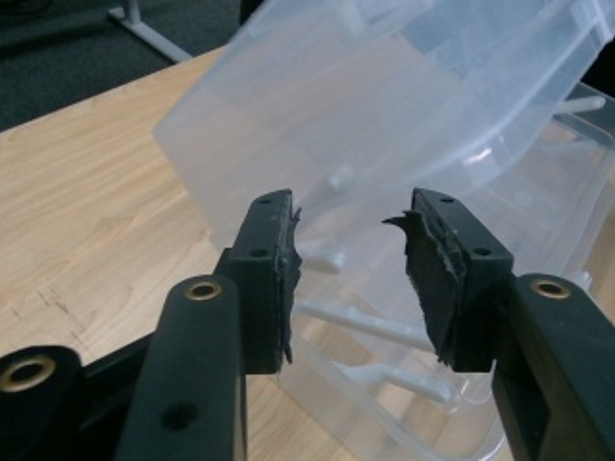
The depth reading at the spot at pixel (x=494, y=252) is three inches.
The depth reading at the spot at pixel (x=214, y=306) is three inches.
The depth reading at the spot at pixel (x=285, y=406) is twelve inches.
